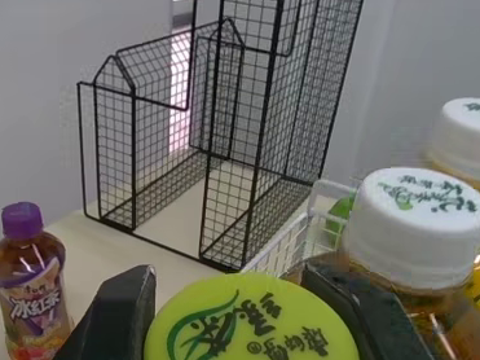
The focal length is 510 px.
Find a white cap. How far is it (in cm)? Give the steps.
Position in the image: (418, 224)
Opposite edges: (354, 205), (478, 249)
Span in the image = √((478 - 354)² + (249 - 205)²) = 132 px
True span ≈ 2.7 cm
Depth = focal length · true span / span in the image = 510 · 2.7 / 132 = 10.4 cm
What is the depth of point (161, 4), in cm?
90.6
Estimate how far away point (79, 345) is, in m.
0.069
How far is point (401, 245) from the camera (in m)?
0.105
